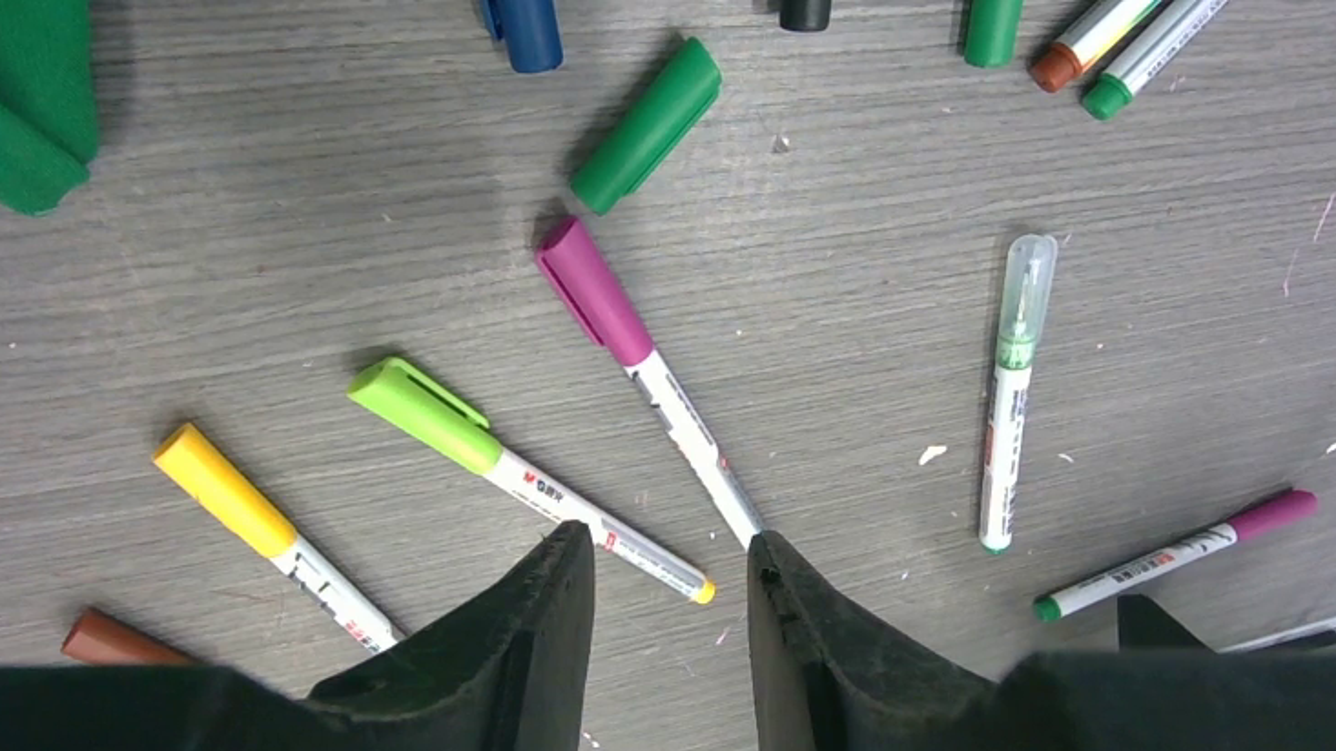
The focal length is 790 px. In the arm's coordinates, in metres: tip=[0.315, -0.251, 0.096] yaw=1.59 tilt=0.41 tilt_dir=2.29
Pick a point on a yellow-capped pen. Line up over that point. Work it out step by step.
Yellow-capped pen: pixel (188, 456)
Spot straight below the gripper: (576, 347)
Error right in the image: about -0.096 m
Error up in the image: about -0.010 m
Image right, in the arm's axes = (cos(yaw), sin(yaw)) = (cos(1.59), sin(1.59)) = (-0.019, 1.000)
Image up, in the arm's axes = (-sin(yaw), cos(yaw)) = (-1.000, -0.019)
Move = error right * image right + error up * image up = -0.096 * (-0.019, 1.000) + (-0.010) * (-1.000, -0.019) = (0.012, -0.096) m
Goal = tip + move = (0.315, -0.251) + (0.012, -0.096) = (0.327, -0.347) m
Distance to move = sqrt(0.012^2 + (-0.096)^2) = 0.097 m
Lined up before moving (within 0.02 m)? 0.097 >= 0.02, so no
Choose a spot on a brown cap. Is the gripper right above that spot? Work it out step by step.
Brown cap: pixel (102, 642)
Spot straight below the gripper: (576, 347)
Error right in the image: about -0.137 m
Error up in the image: about -0.067 m
Image right, in the arm's axes = (cos(yaw), sin(yaw)) = (cos(1.59), sin(1.59)) = (-0.019, 1.000)
Image up, in the arm's axes = (-sin(yaw), cos(yaw)) = (-1.000, -0.019)
Move = error right * image right + error up * image up = -0.137 * (-0.019, 1.000) + (-0.067) * (-1.000, -0.019) = (0.070, -0.136) m
Goal = tip + move = (0.315, -0.251) + (0.070, -0.136) = (0.385, -0.387) m
Distance to move = sqrt(0.070^2 + (-0.136)^2) = 0.153 m
Lined up (within 0.02 m)? 0.153 >= 0.02, so no
